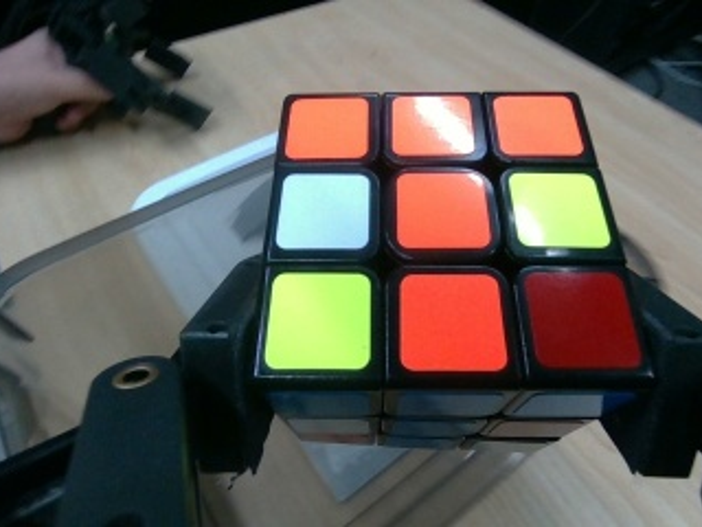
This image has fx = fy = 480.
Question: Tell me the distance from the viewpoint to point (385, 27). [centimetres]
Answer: 58.0 centimetres

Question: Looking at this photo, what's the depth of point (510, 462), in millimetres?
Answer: 262 millimetres

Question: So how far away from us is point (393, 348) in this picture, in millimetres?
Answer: 72 millimetres

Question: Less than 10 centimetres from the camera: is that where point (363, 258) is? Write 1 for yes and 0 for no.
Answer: 1

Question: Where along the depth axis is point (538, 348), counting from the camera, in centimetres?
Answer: 7.0 centimetres

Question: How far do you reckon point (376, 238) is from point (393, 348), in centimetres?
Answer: 2.0 centimetres

